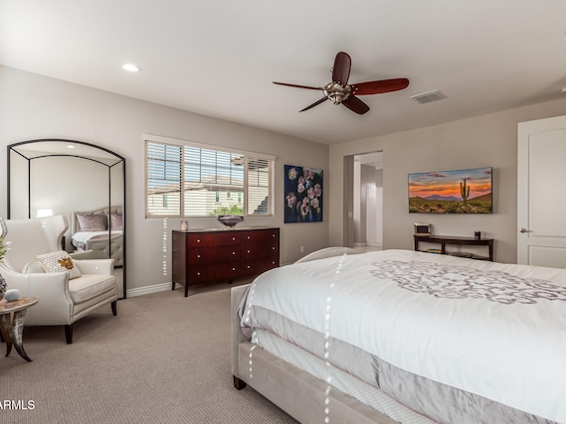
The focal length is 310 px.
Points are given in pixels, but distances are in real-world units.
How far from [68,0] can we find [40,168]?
2.01 meters

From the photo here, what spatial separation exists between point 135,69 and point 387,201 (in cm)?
471

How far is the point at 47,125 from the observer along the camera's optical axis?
11.6ft

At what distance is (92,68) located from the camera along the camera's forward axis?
328 centimetres

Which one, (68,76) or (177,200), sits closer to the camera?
(68,76)

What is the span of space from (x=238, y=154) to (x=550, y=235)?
4.49 meters

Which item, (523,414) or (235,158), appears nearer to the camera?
(523,414)

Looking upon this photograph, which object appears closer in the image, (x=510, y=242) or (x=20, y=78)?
(x=20, y=78)

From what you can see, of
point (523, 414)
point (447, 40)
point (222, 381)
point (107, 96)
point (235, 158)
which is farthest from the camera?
point (235, 158)

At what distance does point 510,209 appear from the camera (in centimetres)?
461

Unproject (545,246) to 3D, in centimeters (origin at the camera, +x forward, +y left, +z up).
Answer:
(370, -314, -42)

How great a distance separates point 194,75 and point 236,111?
125cm

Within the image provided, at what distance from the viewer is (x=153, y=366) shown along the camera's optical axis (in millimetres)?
2295

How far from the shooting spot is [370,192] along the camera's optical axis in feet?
32.2

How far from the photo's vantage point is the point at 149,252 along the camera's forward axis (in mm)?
4332

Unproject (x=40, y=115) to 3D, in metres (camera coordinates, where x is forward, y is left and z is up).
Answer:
(3.50, 2.76, 1.10)

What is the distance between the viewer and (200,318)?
10.9 feet

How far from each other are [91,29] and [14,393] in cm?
276

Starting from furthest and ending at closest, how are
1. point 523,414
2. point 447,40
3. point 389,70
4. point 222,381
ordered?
point 389,70 > point 447,40 > point 222,381 > point 523,414

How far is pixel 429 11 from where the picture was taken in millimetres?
2337

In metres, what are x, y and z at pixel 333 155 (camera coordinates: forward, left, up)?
(6.98, -1.14, 1.28)

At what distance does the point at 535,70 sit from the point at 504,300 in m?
3.29

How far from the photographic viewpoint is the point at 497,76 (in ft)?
11.4
